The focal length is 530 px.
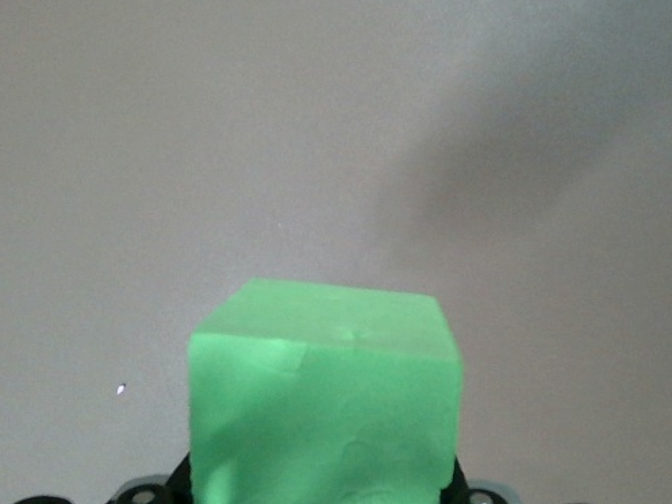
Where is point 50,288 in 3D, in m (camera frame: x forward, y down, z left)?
(0.372, 0.026, 0.198)

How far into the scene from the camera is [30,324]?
0.379 meters

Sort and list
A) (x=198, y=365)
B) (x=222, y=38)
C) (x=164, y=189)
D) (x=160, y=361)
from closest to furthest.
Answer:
(x=198, y=365), (x=222, y=38), (x=164, y=189), (x=160, y=361)

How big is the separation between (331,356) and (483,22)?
0.845 feet

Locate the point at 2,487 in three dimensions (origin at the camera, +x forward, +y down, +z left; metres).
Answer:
(0.408, 0.182, 0.257)

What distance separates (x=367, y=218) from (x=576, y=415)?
0.188 m

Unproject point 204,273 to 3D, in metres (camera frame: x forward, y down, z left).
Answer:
(0.352, 0.015, 0.087)

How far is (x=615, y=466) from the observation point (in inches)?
13.10

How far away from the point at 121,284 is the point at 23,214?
0.267 ft

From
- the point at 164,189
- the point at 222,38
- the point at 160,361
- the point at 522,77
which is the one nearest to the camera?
the point at 522,77

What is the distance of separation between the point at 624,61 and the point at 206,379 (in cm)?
29.5

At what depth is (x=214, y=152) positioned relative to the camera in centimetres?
33.7

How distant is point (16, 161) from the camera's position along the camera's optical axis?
35.9 cm

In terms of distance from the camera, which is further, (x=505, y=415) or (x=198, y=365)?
(x=505, y=415)

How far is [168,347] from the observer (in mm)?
366

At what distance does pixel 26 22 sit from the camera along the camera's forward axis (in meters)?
0.342

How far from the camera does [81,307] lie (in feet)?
1.216

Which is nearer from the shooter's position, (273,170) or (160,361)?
(273,170)

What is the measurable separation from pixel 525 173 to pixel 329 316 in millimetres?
218

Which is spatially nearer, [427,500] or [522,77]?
[427,500]

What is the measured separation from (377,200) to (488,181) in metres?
0.068

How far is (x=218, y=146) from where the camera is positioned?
33.6 cm

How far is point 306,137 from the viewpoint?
32.7 centimetres
